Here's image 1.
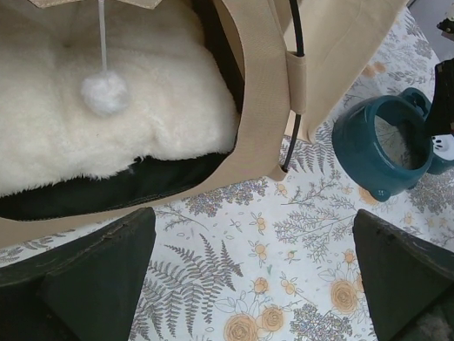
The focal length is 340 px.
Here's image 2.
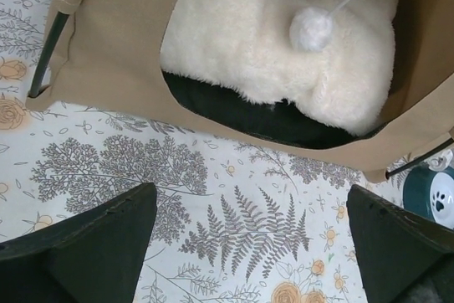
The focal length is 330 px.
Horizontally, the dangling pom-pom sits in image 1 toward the left.
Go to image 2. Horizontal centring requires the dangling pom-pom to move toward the left.
